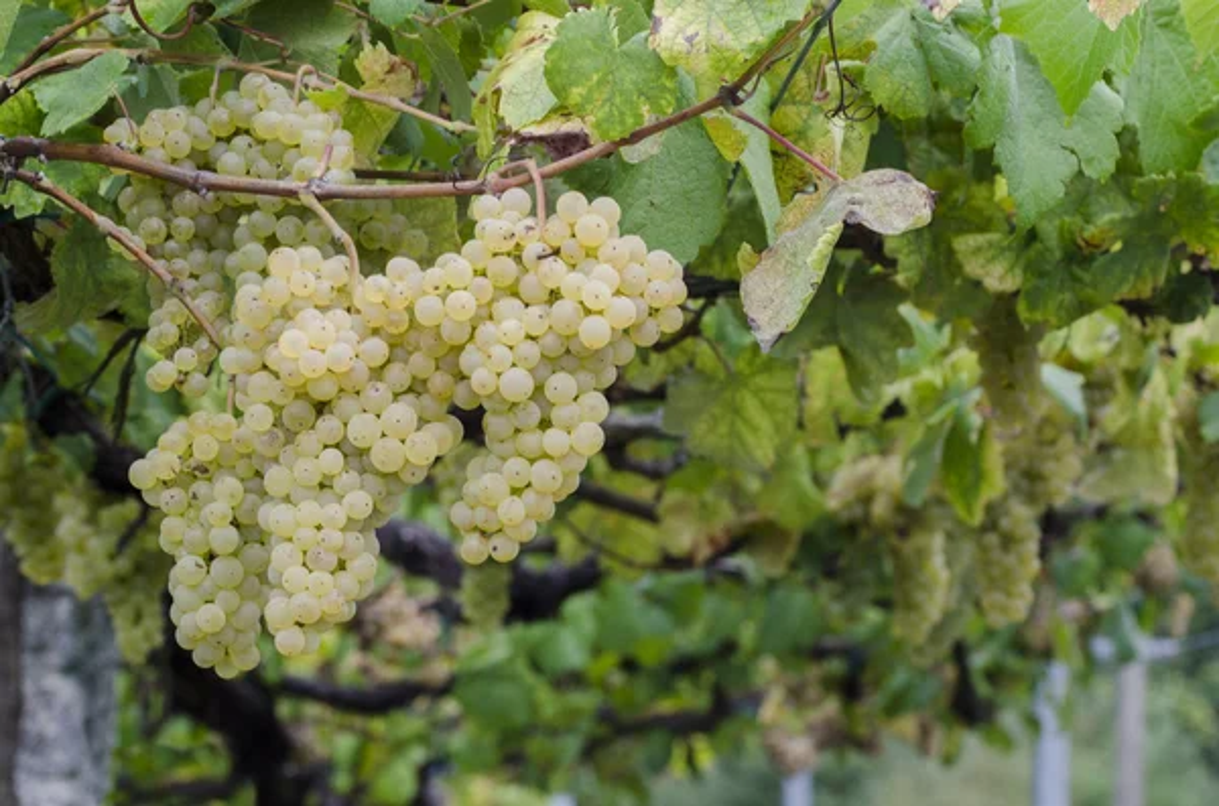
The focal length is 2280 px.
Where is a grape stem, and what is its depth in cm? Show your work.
Location: (789, 147)
Opposite edges: (732, 110), (840, 181)
Apparent size = √((840 − 732)² + (181 − 110)²) = 129 px
Real size ≈ 5.8 cm
Distance = focal length × real size / apparent size = 2280 × 5.8 / 129 = 102.5 cm
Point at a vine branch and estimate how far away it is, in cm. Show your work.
Location: (120, 240)
Opposite edges: (17, 169), (220, 344)
Apparent size = √((220 − 17)² + (344 − 169)²) = 268 px
Real size ≈ 12.1 cm
Distance = focal length × real size / apparent size = 2280 × 12.1 / 268 = 102.9 cm
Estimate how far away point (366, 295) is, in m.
0.97
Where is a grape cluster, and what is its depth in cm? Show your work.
Location: (358, 368)
Opposite edges: (139, 486), (618, 218)
Apparent size = √((618 − 139)² + (486 − 218)²) = 549 px
Real size ≈ 23.6 cm
Distance = focal length × real size / apparent size = 2280 × 23.6 / 549 = 98.0 cm
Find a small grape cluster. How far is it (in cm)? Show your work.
Location: (234, 216)
Opposite edges: (149, 386), (311, 102)
Apparent size = √((311 − 149)² + (386 − 102)²) = 327 px
Real size ≈ 15.3 cm
Distance = focal length × real size / apparent size = 2280 × 15.3 / 327 = 106.7 cm
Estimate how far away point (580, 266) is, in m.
0.97
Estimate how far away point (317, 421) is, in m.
0.98
